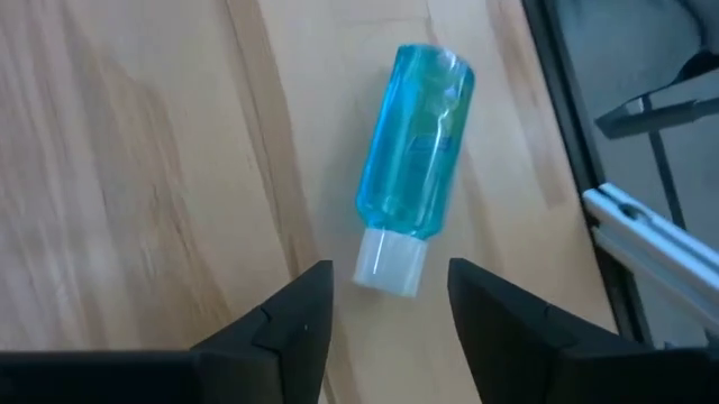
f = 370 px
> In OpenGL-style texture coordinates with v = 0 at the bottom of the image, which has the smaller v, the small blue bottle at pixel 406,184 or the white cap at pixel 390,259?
The white cap.
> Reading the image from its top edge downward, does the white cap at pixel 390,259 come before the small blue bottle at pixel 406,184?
No.
